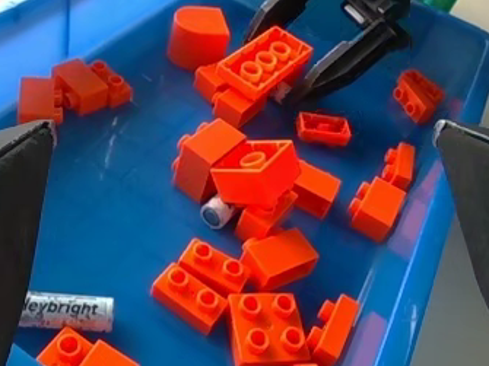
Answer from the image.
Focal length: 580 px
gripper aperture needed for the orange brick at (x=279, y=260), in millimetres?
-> 21 mm.
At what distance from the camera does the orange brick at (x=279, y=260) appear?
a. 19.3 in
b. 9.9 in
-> b. 9.9 in
